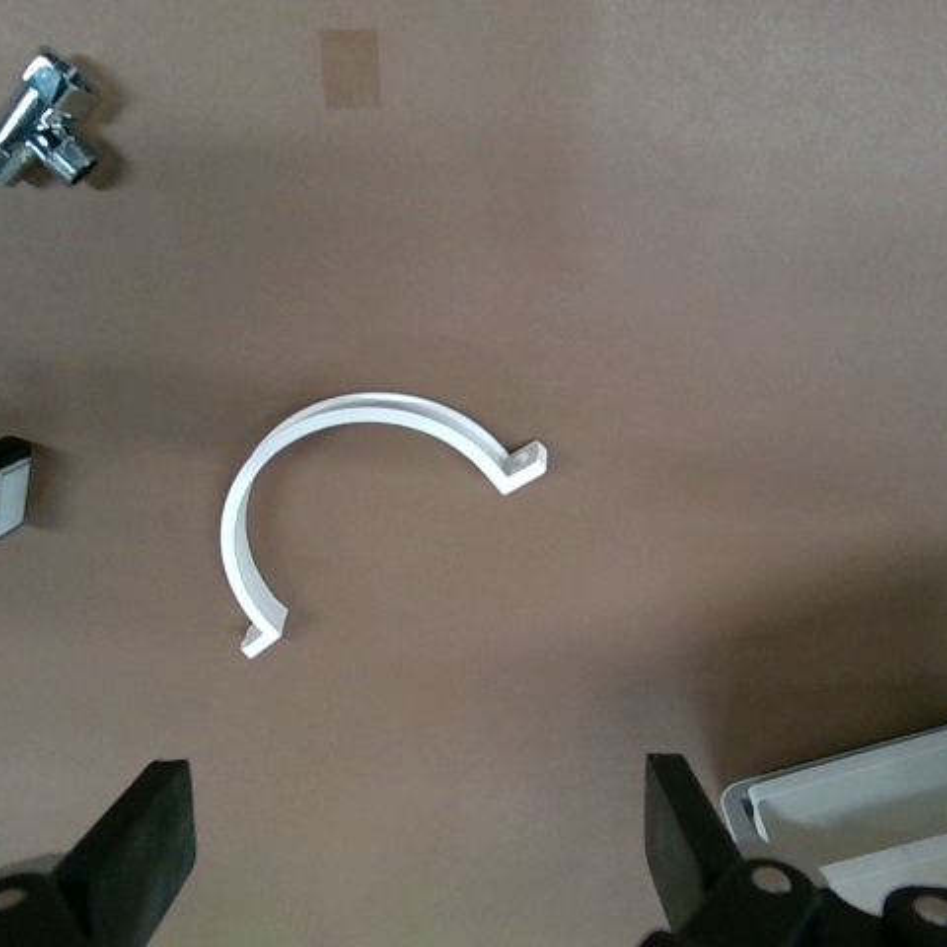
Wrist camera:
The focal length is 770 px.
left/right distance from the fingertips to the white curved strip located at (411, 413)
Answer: left: 19 mm
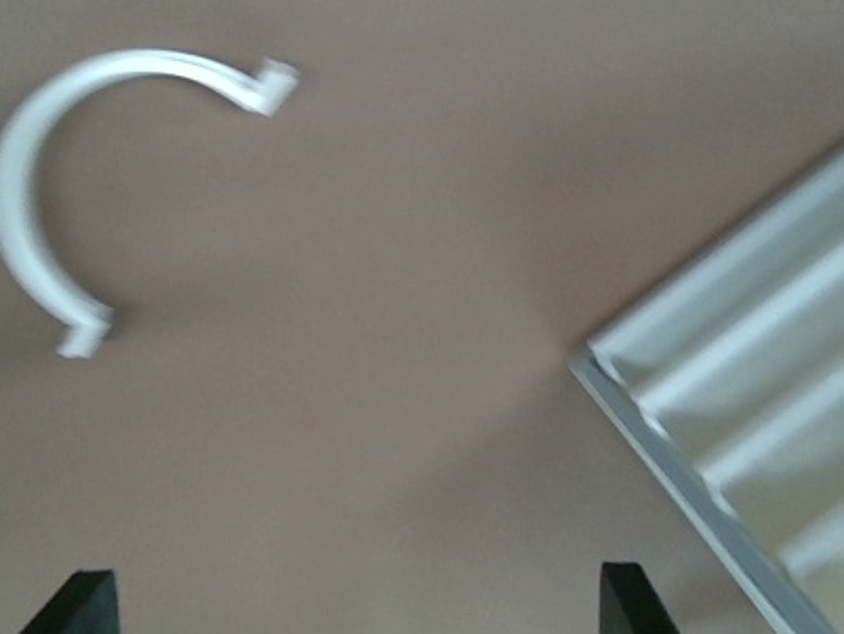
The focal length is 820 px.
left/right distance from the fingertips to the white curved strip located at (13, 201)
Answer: left: 198 mm
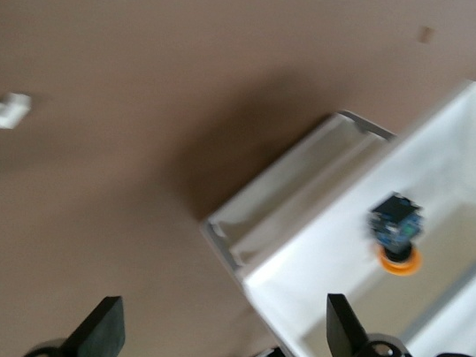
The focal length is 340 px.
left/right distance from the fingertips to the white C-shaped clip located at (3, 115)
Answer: left: 194 mm
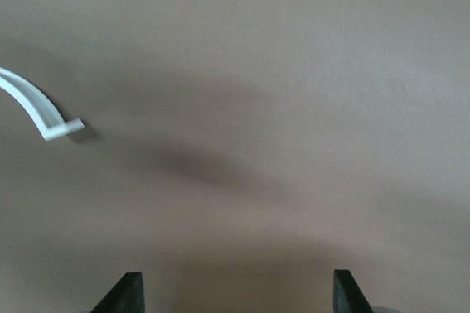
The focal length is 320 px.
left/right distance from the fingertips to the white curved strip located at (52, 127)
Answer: left: 174 mm
